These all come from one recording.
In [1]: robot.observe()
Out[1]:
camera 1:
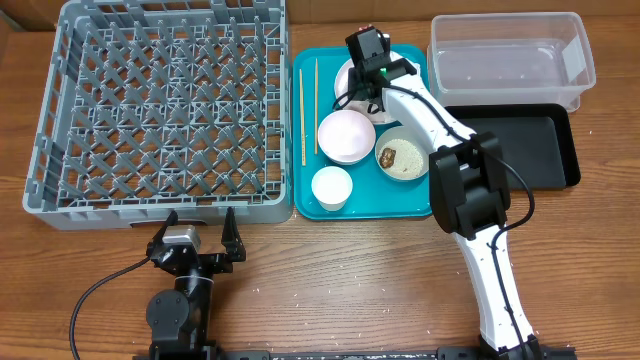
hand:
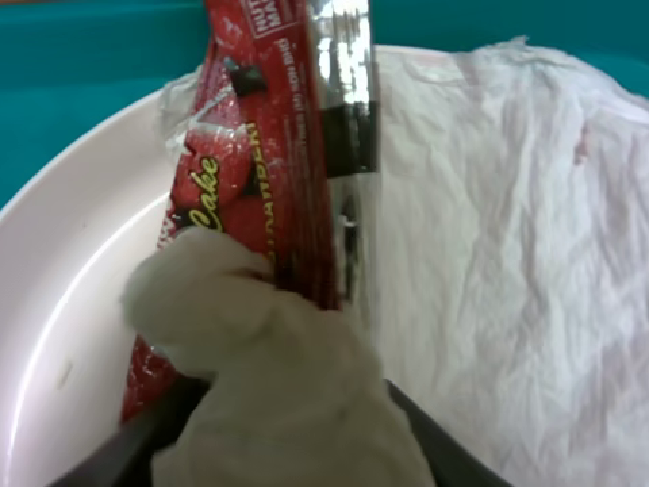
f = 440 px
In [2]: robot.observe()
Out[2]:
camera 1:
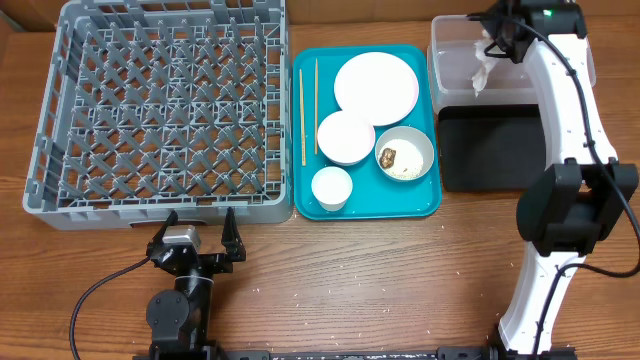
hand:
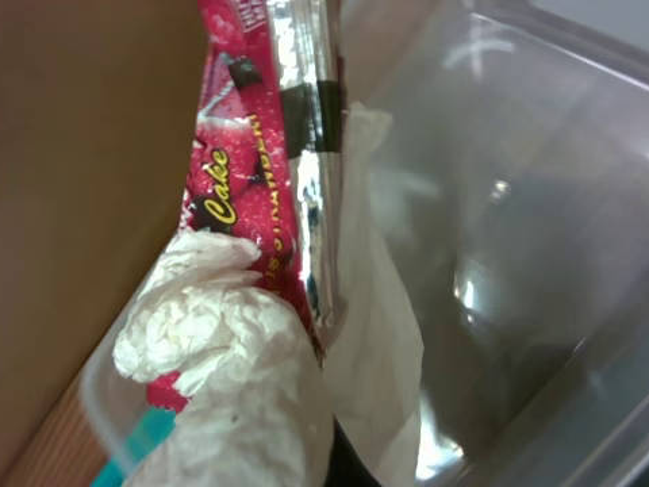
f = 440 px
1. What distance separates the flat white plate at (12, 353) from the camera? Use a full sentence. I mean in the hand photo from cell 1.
The scene depth at the flat white plate at (12, 353) is 0.088 m.
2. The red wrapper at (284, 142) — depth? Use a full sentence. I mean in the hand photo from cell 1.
The red wrapper at (284, 142) appears at a camera distance of 0.084 m.
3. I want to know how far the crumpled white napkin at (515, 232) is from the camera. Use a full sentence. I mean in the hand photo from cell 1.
The depth of the crumpled white napkin at (515, 232) is 0.096 m.
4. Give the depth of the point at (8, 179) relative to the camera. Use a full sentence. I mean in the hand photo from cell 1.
By my estimate, the point at (8, 179) is 0.103 m from the camera.
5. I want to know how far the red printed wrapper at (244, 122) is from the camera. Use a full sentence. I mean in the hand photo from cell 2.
From the lens, the red printed wrapper at (244, 122) is about 0.101 m away.
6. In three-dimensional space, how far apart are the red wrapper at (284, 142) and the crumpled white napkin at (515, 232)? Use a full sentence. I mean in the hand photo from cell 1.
Measured in 3D, the distance from the red wrapper at (284, 142) to the crumpled white napkin at (515, 232) is 0.052 m.
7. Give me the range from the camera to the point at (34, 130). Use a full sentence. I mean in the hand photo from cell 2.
The range from the camera to the point at (34, 130) is 0.197 m.
